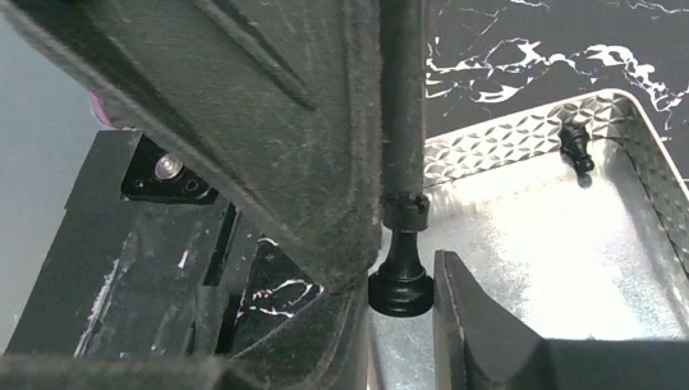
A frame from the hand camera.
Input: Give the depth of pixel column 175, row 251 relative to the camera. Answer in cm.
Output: That's 36.4 cm.
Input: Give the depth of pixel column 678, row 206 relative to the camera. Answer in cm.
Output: That's 23.9 cm.
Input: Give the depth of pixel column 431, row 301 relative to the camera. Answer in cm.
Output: That's 13.2 cm.
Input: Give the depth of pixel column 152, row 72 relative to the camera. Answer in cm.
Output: That's 9.6 cm.
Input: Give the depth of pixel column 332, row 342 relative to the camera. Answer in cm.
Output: That's 8.5 cm.
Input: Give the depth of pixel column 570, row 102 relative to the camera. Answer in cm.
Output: That's 26.7 cm.
